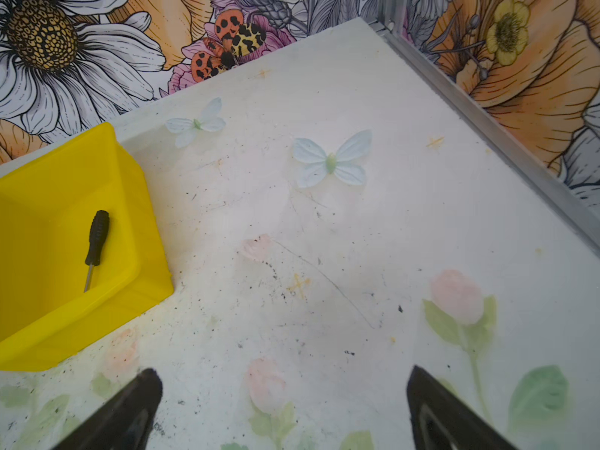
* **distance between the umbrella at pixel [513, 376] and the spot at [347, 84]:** Not in frame.
* **screwdriver pixel:** [96, 239]
